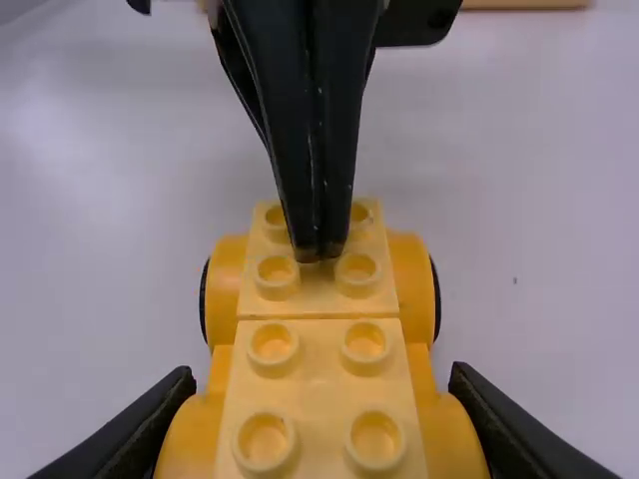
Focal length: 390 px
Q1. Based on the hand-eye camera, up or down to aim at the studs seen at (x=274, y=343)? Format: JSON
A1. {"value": "up"}

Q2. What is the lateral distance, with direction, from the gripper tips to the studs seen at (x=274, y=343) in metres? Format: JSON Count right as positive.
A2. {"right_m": -0.010}

